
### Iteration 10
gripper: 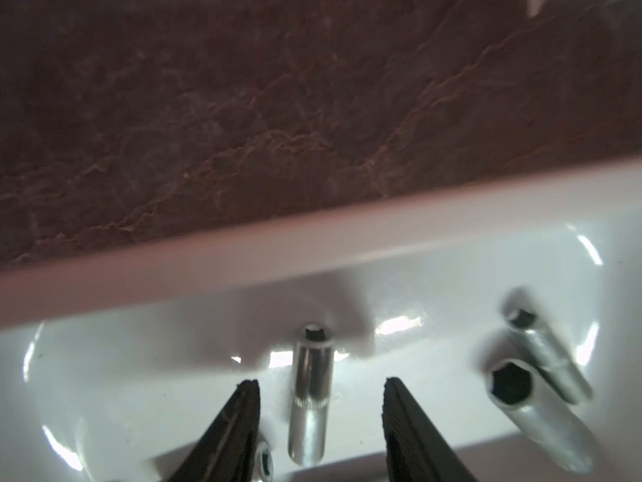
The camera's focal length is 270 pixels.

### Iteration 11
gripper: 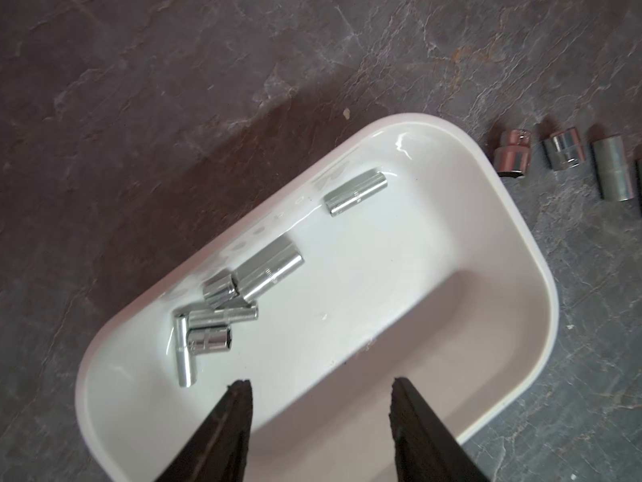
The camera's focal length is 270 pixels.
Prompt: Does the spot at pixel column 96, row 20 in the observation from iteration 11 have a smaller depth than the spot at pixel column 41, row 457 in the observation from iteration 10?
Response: no

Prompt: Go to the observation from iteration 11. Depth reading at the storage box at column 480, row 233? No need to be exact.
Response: around 18 centimeters

